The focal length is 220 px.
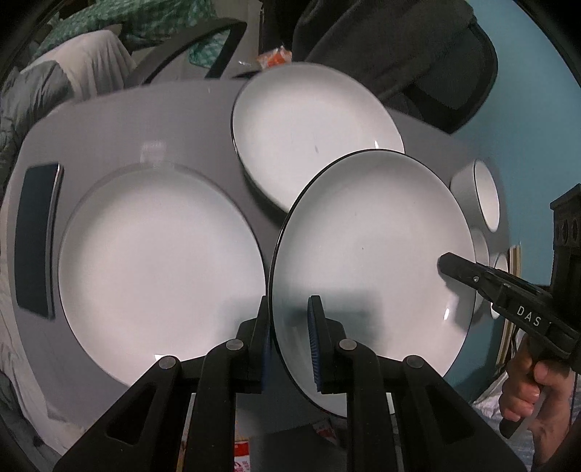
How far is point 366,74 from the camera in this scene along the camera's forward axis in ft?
1.126

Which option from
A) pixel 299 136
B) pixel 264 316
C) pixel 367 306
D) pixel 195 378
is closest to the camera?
pixel 195 378

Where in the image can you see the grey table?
[109, 127]

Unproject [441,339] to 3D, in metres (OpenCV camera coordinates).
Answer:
(0.130, 0.082, 0.145)

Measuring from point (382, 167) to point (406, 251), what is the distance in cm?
6.8

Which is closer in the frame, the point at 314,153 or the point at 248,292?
the point at 248,292

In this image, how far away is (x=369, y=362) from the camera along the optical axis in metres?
0.065

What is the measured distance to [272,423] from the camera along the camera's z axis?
0.589 feet

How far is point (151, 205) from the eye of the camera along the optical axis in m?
0.144

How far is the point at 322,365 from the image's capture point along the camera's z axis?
0.070 meters

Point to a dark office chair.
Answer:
[463, 78]

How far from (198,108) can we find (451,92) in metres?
0.462

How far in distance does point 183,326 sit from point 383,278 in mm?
162

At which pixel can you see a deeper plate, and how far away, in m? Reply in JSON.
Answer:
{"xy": [312, 134], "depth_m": 0.193}

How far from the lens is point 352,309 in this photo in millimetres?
143

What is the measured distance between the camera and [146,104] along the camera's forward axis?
0.500 feet

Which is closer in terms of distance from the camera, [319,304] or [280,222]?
[319,304]

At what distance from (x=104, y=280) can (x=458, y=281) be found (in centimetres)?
29.7

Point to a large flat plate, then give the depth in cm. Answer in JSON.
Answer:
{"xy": [156, 269], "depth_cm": 15.4}

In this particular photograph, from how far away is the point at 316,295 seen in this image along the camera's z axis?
12.3cm

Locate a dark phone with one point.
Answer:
[38, 240]

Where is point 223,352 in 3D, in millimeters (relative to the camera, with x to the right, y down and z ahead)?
(-24, 39, 72)
